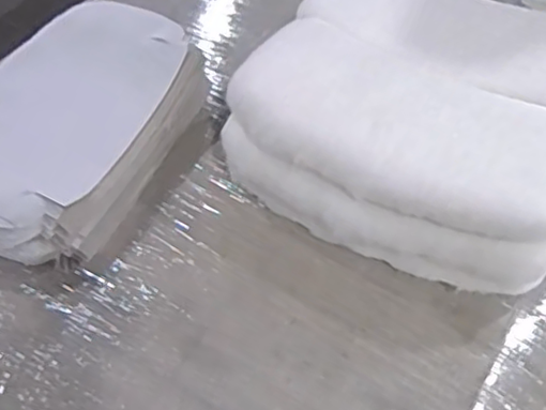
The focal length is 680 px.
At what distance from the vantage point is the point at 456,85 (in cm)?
92.2

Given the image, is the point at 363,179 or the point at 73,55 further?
the point at 73,55

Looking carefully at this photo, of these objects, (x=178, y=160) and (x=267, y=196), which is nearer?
(x=267, y=196)

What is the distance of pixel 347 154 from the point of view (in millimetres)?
846

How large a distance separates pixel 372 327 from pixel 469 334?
0.412ft

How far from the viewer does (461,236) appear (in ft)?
2.714

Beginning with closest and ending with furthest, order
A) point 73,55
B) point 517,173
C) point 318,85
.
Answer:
point 517,173 < point 318,85 < point 73,55

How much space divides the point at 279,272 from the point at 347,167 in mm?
167

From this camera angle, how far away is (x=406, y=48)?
3.213ft

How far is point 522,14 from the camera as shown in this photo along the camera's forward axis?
98.9cm

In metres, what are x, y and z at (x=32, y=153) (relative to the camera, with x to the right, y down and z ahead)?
(-0.339, -0.072, 0.945)

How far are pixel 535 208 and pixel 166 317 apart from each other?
456mm

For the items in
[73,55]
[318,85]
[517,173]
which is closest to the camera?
[517,173]

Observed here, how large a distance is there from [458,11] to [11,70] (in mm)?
657

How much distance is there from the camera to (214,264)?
90.0 centimetres

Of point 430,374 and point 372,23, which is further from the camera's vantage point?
point 372,23

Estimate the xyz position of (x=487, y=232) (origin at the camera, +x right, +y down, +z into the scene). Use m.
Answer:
(0.246, 0.033, 0.790)

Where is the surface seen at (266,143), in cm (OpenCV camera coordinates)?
(-1.0, -7.8, 88.2)

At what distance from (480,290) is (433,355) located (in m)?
0.103

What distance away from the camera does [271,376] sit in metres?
0.802

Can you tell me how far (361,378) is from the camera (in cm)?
80.5

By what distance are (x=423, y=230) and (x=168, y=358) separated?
0.349 m

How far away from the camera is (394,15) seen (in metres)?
1.021
